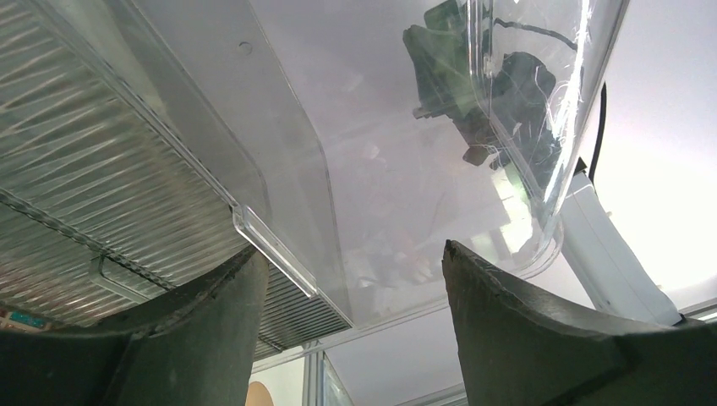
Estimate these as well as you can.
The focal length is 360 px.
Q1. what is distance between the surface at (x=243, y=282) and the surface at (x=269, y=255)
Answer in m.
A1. 0.031 metres.

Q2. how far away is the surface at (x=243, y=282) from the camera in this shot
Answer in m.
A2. 0.112 metres.

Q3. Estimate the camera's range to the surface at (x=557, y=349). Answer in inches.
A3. 2.5 inches.

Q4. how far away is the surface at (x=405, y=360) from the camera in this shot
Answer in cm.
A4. 73.4 centimetres.

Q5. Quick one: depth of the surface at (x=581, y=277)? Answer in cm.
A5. 39.2 centimetres.

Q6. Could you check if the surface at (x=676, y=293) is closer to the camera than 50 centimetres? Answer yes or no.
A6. No.

